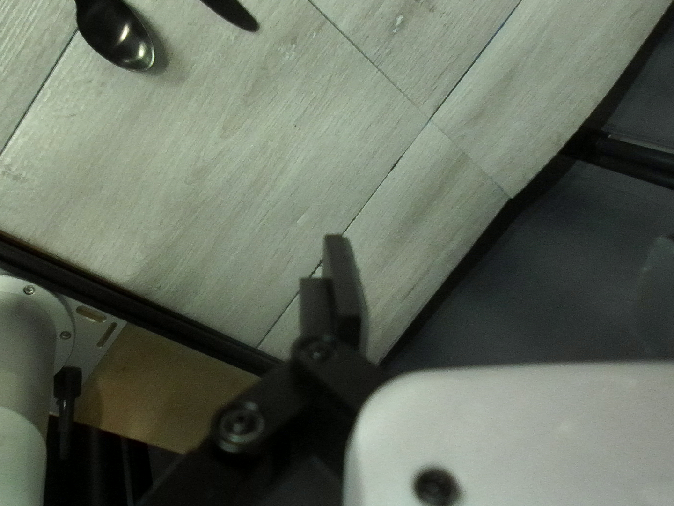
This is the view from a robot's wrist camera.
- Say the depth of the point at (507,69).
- 21.1 in
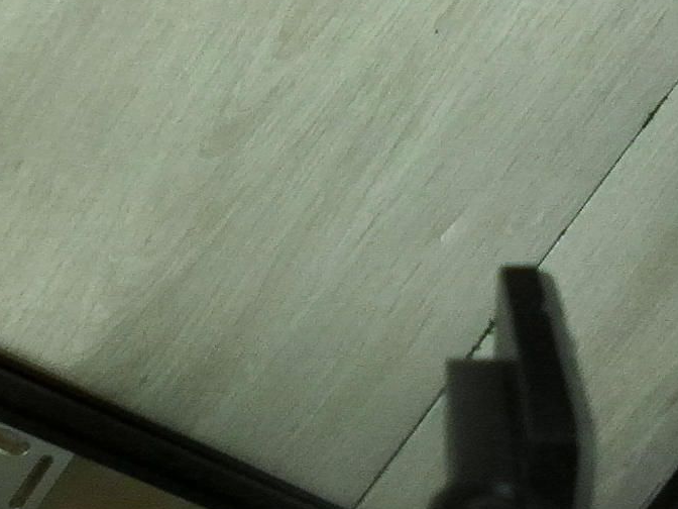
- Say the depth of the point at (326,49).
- 18.2 in
